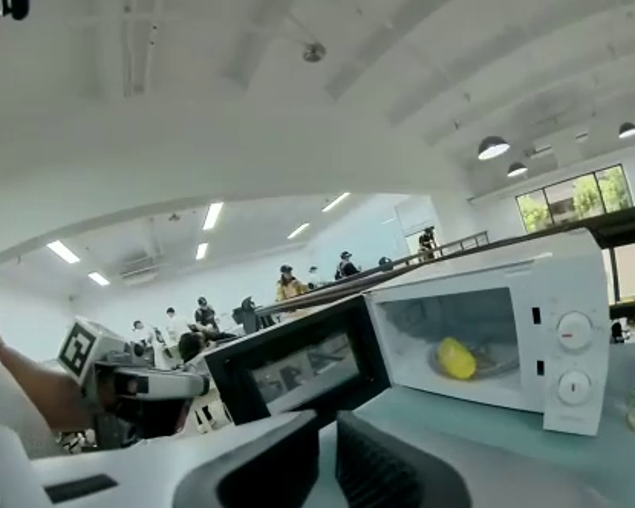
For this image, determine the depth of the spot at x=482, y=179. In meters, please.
4.928 meters.
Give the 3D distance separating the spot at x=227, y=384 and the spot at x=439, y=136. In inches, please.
197.2 inches.
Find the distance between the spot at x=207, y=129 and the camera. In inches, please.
82.2 inches.
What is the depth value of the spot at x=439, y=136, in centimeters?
393.9 centimeters.
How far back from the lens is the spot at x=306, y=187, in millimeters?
2558 millimeters.
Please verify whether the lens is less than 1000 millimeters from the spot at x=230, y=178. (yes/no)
No.
